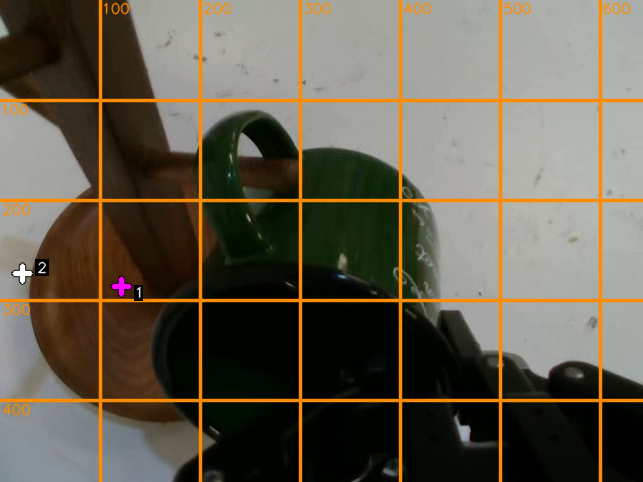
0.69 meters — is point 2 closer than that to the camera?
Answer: Yes.
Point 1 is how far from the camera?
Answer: Roughly 0.325 meters.
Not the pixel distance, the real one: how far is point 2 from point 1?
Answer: Roughly 0.064 meters.
